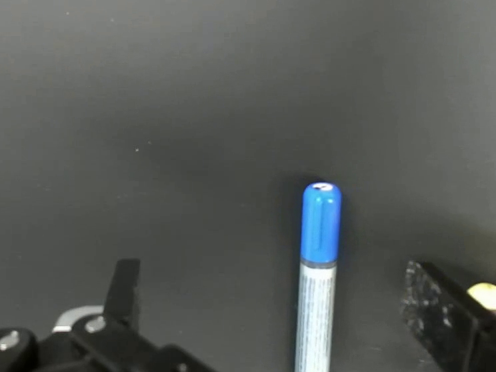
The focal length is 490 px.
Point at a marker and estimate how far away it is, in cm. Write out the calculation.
Pixel: (322, 196)
Edge pixels: (299, 281), (334, 283)
Size in the image = √((334 − 299)² + (283 − 281)²) = 35 px
True size ≈ 1.7 cm
Depth = focal length × true size / size in the image = 490 × 1.7 / 35 = 23.8 cm
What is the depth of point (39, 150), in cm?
25.2
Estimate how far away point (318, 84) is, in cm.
22.3
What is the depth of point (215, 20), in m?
0.217
